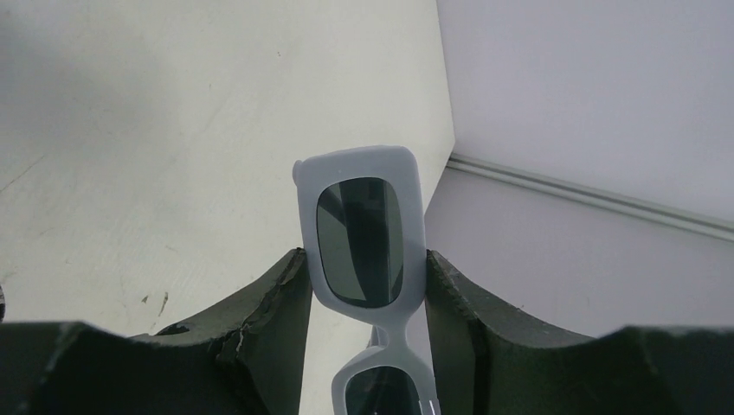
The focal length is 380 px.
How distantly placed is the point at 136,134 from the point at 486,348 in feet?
0.73

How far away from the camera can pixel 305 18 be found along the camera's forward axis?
0.31 metres

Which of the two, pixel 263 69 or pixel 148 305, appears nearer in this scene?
pixel 148 305

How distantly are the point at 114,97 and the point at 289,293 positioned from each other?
17.1cm

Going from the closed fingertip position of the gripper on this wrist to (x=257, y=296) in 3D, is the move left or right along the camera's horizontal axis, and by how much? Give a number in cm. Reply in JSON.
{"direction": "left", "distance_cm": 2.7}

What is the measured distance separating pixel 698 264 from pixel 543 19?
1.638 ft

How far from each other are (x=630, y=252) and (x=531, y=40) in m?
0.42

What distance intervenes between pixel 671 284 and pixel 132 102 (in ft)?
2.58

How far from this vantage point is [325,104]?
370 millimetres

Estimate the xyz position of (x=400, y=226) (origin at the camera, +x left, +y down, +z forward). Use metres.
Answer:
(-0.010, 0.005, 0.133)

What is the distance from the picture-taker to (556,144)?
67.1 centimetres

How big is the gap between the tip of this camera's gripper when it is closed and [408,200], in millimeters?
32

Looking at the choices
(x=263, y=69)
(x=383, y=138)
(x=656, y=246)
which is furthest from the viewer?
(x=656, y=246)

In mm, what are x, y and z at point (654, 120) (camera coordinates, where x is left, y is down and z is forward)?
(-416, -136, 547)

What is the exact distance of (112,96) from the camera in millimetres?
196

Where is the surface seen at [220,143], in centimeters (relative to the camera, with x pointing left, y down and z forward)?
(11.0, -4.9, 26.8)

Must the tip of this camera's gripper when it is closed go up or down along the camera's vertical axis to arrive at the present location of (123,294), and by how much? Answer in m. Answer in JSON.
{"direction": "down", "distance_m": 0.032}

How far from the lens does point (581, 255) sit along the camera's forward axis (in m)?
0.68

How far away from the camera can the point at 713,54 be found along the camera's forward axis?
0.44 metres

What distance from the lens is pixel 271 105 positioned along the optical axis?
30.4cm

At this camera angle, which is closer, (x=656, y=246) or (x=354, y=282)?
(x=354, y=282)

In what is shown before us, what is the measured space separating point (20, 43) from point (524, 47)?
54.6cm

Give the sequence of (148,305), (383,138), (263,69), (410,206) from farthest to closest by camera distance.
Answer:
(383,138)
(263,69)
(148,305)
(410,206)

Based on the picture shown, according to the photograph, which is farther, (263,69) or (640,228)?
(640,228)

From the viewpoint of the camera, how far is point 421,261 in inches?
5.30

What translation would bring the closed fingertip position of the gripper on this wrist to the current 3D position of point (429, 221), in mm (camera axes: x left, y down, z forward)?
(-116, -1, 612)

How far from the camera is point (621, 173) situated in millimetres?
664
